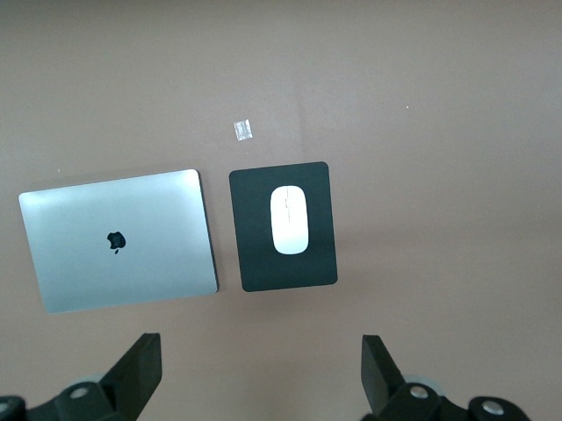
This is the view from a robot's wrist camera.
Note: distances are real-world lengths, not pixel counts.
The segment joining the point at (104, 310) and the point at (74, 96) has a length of 14.4 in.
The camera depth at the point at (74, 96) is 21.5 in.
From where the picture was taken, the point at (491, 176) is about 21.7 in away.
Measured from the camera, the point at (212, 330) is 23.5 in away.
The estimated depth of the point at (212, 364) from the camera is 23.8 in.
